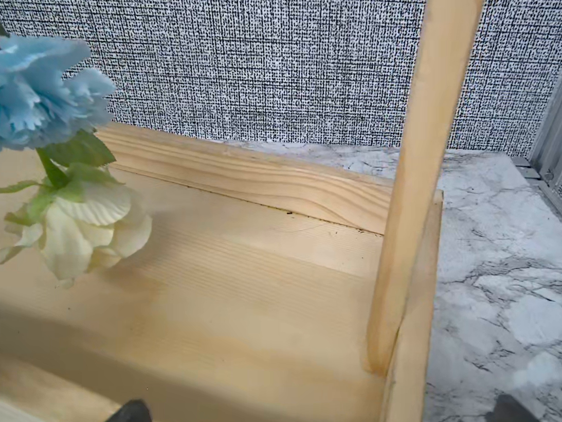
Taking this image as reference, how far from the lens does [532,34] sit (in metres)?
0.351

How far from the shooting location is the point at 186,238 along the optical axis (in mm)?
319

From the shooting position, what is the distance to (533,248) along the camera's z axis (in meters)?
0.288

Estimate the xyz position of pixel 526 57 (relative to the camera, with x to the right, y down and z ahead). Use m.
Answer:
(0.275, -0.159, 0.362)

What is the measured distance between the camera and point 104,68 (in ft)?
1.556

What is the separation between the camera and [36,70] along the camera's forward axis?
162 mm

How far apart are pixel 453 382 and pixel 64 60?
256 millimetres

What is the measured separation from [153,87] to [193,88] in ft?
0.171

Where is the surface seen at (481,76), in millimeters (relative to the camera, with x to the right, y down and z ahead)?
(233, -144, 382)

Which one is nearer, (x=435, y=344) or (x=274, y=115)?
(x=435, y=344)

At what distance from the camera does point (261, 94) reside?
1.466ft

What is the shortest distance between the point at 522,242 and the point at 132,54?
0.480 m

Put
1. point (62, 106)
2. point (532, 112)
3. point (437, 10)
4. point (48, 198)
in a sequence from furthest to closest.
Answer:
point (532, 112) → point (48, 198) → point (62, 106) → point (437, 10)

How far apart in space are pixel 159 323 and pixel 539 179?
470mm

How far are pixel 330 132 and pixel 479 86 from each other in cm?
18.3

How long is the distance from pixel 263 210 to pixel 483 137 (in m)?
0.291

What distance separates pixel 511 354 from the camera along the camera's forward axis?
0.207 metres

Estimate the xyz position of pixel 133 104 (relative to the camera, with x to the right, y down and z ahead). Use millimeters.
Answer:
(-190, -129, 488)

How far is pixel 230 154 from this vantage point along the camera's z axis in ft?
1.085

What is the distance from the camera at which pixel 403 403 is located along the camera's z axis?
14.1cm

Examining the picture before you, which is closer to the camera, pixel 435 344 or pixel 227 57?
pixel 435 344

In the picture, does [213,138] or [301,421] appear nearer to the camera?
[301,421]

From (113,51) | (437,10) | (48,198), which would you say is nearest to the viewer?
(437,10)
